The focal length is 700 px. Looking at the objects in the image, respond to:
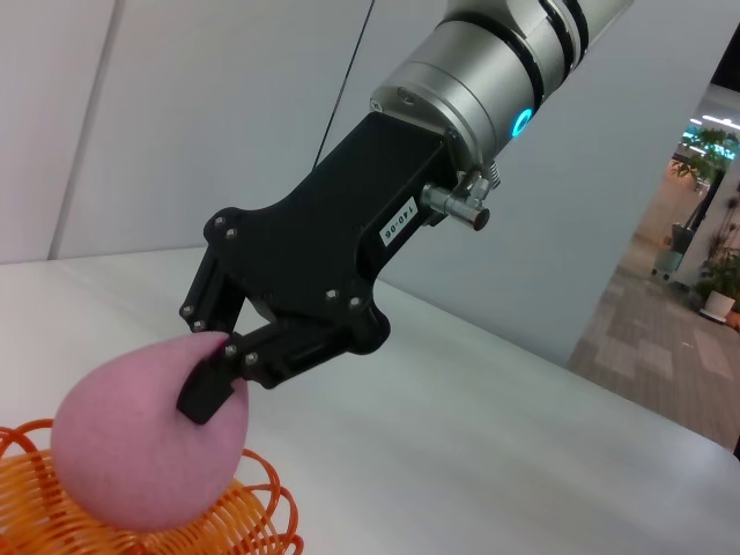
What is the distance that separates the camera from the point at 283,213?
23.9 centimetres

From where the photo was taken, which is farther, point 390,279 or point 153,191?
point 390,279

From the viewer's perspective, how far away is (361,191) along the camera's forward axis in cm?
23.7

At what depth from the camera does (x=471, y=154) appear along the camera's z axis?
0.249m

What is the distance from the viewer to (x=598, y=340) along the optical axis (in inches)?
128.95

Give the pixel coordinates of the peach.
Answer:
[140, 444]

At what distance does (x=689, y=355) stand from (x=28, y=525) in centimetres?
383.6

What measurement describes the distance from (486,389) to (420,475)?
0.737ft

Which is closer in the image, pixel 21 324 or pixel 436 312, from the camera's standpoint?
pixel 21 324

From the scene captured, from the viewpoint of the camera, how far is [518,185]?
877 mm

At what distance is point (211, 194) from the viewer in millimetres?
740

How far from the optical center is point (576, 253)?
34.26 inches

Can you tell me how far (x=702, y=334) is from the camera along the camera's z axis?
4250 mm

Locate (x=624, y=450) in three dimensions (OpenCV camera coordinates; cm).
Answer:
(24.0, 15.5, 64.9)

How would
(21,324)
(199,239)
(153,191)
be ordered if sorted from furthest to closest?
(199,239), (153,191), (21,324)

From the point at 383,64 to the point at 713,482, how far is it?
0.606 metres

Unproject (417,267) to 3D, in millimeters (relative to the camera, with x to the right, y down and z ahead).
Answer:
(74, -18, 930)

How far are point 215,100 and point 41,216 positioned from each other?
8.39 inches
